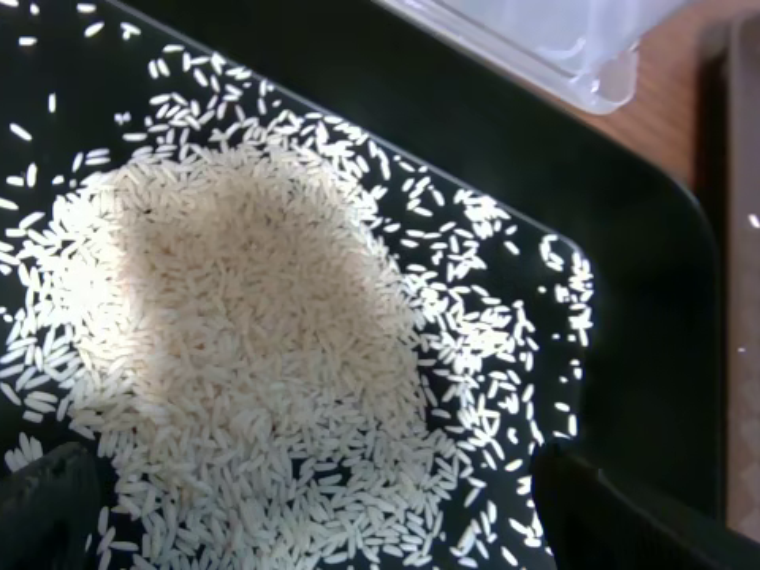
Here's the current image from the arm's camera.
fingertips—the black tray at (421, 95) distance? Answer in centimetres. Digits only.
12.8

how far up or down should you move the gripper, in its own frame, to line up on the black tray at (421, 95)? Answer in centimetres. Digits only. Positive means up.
5.4

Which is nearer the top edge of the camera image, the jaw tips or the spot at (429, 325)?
the spot at (429, 325)

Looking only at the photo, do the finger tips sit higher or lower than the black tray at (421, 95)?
lower

